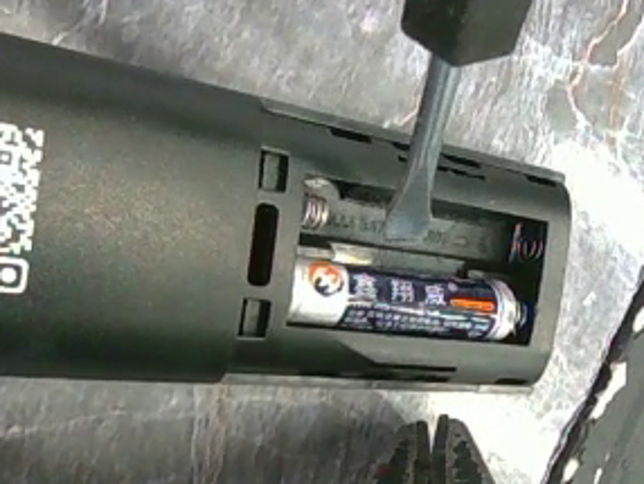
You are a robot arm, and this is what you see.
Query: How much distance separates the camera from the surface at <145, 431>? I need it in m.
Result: It's 0.13 m away.
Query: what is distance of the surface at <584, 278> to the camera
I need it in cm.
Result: Somewhere near 17 cm.
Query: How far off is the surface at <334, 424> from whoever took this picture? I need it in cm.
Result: The depth is 14 cm.
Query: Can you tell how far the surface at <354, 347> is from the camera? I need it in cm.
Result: It's roughly 13 cm from the lens.
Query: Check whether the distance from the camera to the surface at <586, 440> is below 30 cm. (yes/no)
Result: Yes.
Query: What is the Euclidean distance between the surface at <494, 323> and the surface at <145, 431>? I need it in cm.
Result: Approximately 6 cm.
